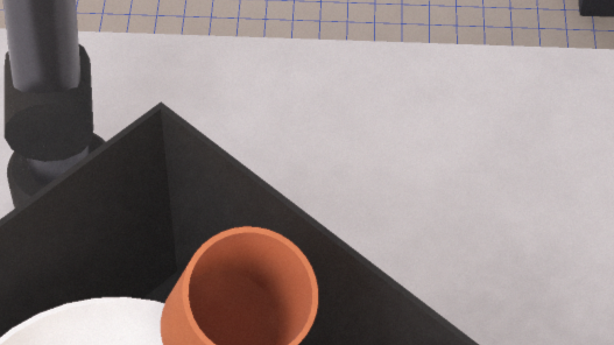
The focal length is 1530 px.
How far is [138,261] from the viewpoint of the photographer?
0.997 metres

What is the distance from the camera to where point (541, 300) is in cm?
103.5

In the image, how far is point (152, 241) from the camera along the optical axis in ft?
3.268

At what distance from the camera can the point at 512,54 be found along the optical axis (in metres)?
1.179

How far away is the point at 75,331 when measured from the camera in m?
0.875

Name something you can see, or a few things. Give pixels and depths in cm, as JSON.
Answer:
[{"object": "mug", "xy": [242, 316], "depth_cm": 86.8}]

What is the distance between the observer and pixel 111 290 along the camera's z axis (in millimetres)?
992

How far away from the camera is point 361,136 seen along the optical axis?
3.691ft

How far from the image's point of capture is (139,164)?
0.932 meters
